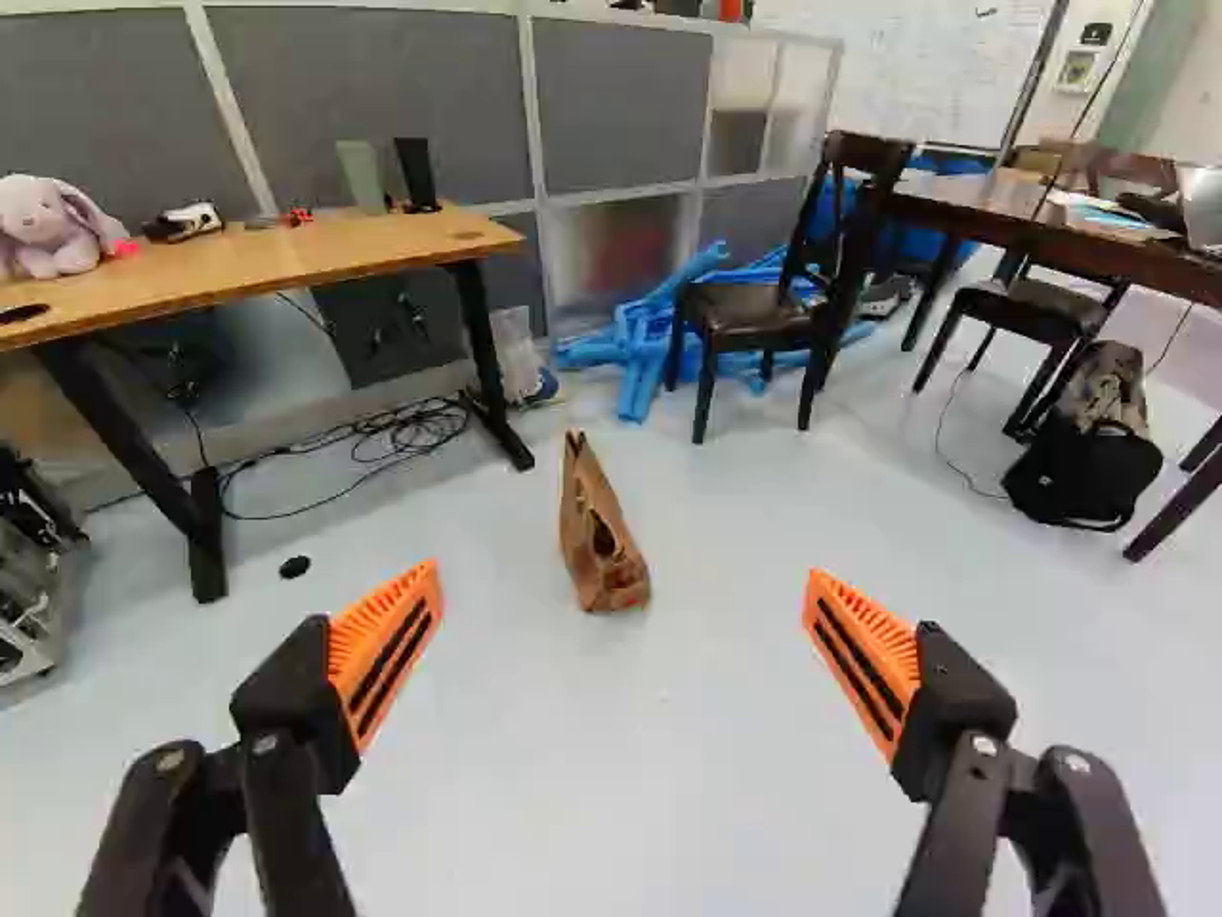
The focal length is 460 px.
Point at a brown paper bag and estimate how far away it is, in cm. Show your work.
Pixel: (608, 572)
Edge pixels: (565, 447), (621, 607)
Size in pixels = sqrt((621 - 565)^2 + (607 - 447)^2) = 170 px
Actual size: about 41.6 cm
Depth = focal length * actual size / size in pixels = 460 * 41.6 / 170 = 112.6 cm
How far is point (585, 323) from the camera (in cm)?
213.8
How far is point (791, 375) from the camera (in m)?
2.075
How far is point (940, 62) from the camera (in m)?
3.029
